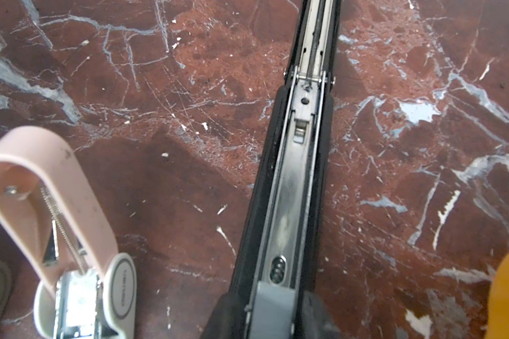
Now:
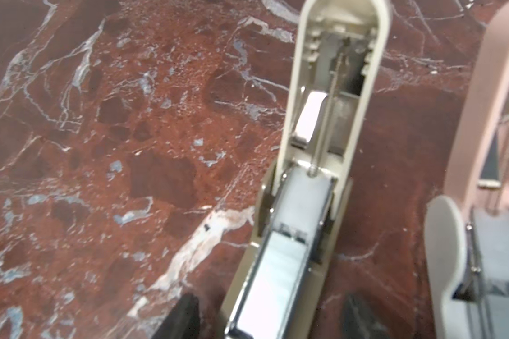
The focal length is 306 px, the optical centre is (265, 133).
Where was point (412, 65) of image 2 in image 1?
[110, 117]
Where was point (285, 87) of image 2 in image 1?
out of view
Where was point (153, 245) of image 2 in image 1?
out of view
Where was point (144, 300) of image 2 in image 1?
out of view
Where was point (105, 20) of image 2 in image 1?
out of view
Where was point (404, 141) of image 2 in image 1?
hidden
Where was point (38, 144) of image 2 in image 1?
out of view
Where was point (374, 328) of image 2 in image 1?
on the gripper
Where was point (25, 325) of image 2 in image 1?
out of view
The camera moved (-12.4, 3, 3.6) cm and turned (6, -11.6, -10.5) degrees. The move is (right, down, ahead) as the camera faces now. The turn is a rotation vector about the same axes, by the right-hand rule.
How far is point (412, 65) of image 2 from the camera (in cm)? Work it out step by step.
In image 1: (110, 117)
Lens distortion: small
Corrected for the turn = (110, 117) rotated by (-6, 11.6, 10.5) degrees = (184, 129)
Shift in x = 184 - 412 = -228 px
Pixels from centre = 184 - 265 = -81 px
Depth = (focal length * move right - pixels from centre * move ahead) / shift = (306 * (-12.4) - (-81) * 3.6) / (-228) = (-3794.4 - (-291.6)) / (-228) = -3502.8 / (-228) = 15.4 cm
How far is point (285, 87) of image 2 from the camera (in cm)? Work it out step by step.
In image 1: out of view, so can't triangulate
Estimated depth: about 15.3 cm
